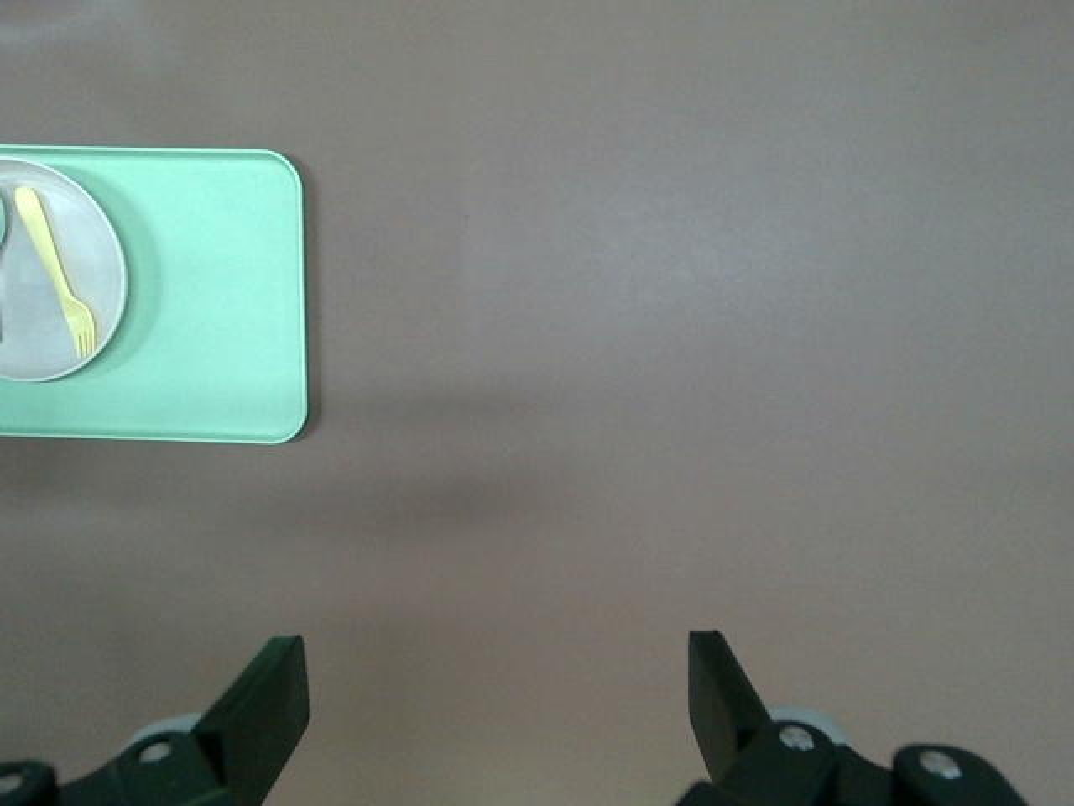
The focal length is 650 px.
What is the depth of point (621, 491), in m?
0.614
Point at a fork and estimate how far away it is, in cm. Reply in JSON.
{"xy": [54, 269], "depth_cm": 59.5}
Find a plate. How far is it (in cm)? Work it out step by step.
Position in the image: (101, 252)
Edge pixels: (63, 175), (63, 376)
Span in pixels = 376 − 175 = 201 px
True span ≈ 18.3 cm
Distance = focal length × true span ÷ span in pixels = 650 × 18.3 ÷ 201 = 59.2 cm
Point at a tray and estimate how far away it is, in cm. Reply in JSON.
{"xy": [202, 336], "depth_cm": 60.4}
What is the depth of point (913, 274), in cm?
57.6
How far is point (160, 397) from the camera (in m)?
0.614
